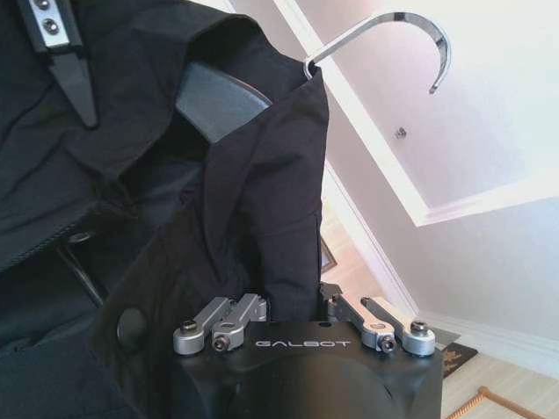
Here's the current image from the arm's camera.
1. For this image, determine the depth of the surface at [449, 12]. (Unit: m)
1.81 meters
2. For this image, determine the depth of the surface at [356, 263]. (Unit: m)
3.84 meters
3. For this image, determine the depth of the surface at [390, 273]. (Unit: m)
3.86 meters
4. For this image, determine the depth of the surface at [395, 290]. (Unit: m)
3.84 meters
